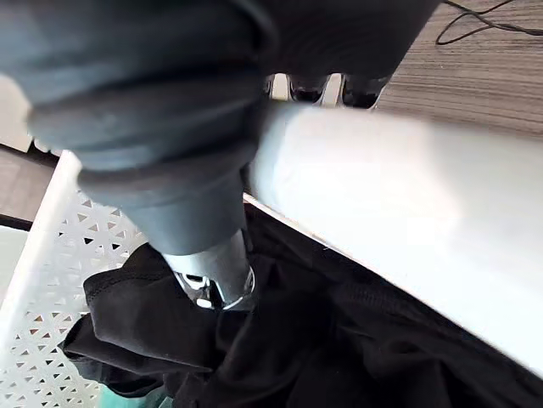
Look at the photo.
**Camera-to-point at (333, 184) range in m?**
0.063 m

**How far off is the point at (505, 61) from whoever took this picture in m?**
0.566 m

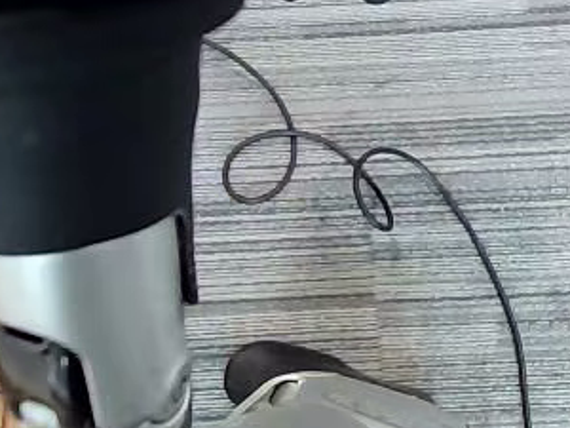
**Camera-to-point at (29, 404) range in m?**
0.076 m

**How far off is the point at (548, 12) from whoever took this picture in m?**
0.618 m

